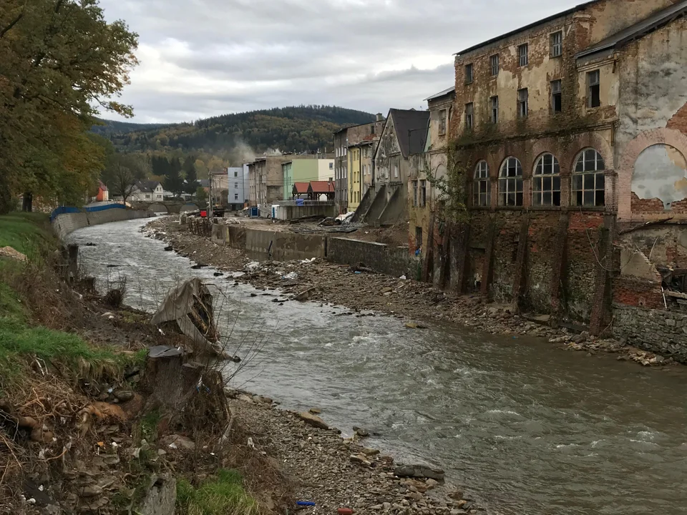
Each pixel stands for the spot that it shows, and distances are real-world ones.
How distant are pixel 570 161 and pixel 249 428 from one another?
57.6 ft

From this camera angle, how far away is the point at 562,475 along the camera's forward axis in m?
12.7

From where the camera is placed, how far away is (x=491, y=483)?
12.3 meters

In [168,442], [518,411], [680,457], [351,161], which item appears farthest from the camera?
[351,161]

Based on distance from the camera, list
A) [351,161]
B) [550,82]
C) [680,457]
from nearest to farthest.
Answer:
1. [680,457]
2. [550,82]
3. [351,161]

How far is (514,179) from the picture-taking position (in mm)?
28344

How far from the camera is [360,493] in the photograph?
1144 cm

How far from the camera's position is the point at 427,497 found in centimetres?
1146

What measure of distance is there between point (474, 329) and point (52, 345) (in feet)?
61.4

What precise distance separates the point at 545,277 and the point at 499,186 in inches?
208

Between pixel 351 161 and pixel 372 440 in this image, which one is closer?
pixel 372 440

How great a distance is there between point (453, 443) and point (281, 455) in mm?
4040

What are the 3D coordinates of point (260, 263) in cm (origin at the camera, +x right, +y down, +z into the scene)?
(-616, 45, 4662)

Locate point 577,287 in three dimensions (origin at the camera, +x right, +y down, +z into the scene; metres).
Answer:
(9.19, 1.20, 24.61)

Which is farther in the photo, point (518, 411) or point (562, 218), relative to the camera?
point (562, 218)

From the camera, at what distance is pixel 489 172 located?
1177 inches

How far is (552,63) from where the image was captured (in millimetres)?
25922

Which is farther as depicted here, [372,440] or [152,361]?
[372,440]

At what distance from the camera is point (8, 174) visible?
1291 inches

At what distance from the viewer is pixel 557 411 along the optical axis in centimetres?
1630

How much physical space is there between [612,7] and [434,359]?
1570cm

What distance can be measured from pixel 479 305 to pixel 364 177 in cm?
3631

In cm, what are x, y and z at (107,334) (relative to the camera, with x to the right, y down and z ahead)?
(-554, 181, 1470)
